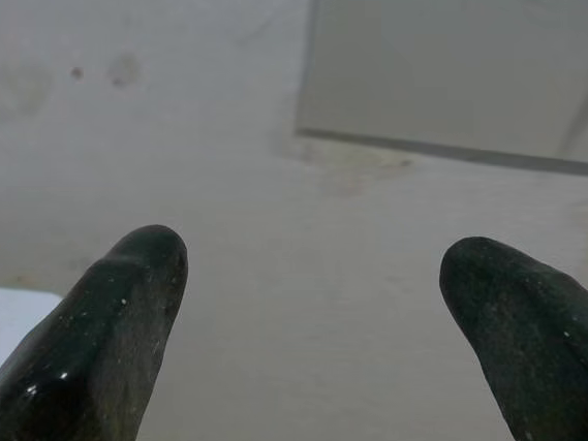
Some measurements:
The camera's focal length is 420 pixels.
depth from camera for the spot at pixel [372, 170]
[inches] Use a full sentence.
The spot at pixel [372, 170] is at a depth of 14.0 inches.
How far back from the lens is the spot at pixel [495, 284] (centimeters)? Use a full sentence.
Measured from the camera, the spot at pixel [495, 284] is 8.2 centimeters away.
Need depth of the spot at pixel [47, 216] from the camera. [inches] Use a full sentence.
From the viewpoint of this photo, the spot at pixel [47, 216] is 16.1 inches away.
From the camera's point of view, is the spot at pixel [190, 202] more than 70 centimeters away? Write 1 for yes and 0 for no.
0
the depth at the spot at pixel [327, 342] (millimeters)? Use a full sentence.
The range from the camera to the spot at pixel [327, 342] is 436 millimeters.
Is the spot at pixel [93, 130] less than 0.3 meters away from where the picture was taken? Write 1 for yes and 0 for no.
0
